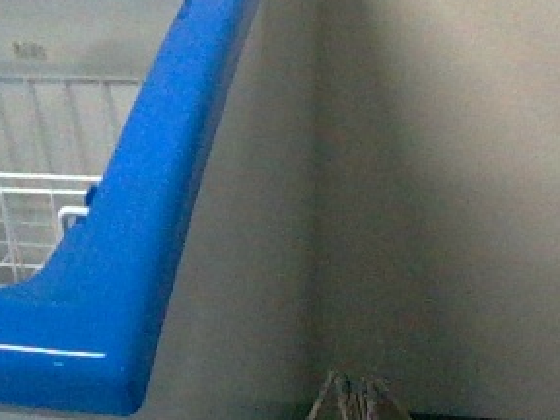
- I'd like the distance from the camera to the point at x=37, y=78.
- Maybe 76.6 cm.
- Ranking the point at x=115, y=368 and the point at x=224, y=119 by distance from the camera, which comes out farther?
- The point at x=224, y=119 is the farther one.
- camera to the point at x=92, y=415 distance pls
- Maybe 24.5 cm.
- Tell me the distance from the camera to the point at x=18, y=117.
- That's 79.6 cm.
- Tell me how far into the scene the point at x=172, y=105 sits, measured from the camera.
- I'd estimate 33.1 cm.
